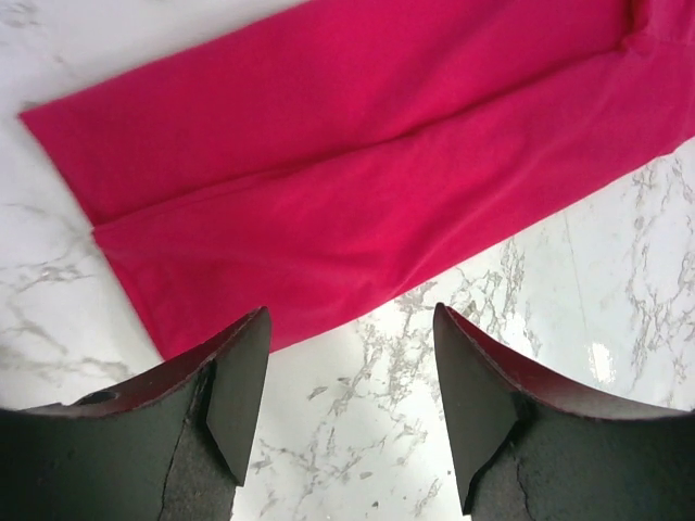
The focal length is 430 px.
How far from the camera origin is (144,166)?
0.712 ft

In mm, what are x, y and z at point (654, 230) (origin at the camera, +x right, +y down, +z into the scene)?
(280, -29, 392)

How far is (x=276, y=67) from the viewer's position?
229 mm

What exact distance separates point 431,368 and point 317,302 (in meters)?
0.116

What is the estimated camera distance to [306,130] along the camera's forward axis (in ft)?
0.798

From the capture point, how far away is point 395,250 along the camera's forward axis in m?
0.282

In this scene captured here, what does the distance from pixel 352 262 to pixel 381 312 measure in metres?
0.047

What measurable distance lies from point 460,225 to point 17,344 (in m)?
0.266

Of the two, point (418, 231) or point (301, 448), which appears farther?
point (301, 448)

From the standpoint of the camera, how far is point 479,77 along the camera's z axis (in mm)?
267

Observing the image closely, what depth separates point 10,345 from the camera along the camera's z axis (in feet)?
0.715

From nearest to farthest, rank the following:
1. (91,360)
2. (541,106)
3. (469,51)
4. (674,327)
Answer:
(91,360) < (469,51) < (541,106) < (674,327)

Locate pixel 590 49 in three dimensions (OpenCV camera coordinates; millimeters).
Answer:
(166, -149, 295)

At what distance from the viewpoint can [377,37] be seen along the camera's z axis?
0.243 m

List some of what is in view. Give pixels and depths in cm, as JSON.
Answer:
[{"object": "red cloth", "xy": [358, 163], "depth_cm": 25.6}]

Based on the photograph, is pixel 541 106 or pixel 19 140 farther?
pixel 541 106

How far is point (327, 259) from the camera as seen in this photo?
26.9cm

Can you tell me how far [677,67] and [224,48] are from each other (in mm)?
340
